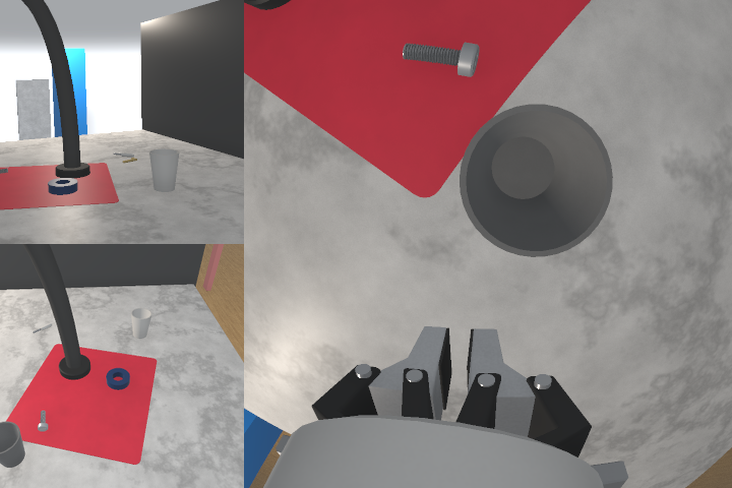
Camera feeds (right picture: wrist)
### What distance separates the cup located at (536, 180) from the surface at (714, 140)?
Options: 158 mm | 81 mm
158 mm

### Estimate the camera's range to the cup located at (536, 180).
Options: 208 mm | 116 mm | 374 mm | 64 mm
208 mm

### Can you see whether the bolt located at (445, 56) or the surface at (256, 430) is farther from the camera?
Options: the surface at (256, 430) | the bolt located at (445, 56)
the surface at (256, 430)

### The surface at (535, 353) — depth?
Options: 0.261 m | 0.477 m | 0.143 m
0.261 m

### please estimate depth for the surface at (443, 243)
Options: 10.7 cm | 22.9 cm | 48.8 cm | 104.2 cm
22.9 cm

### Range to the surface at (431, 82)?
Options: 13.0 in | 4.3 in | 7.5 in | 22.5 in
7.5 in

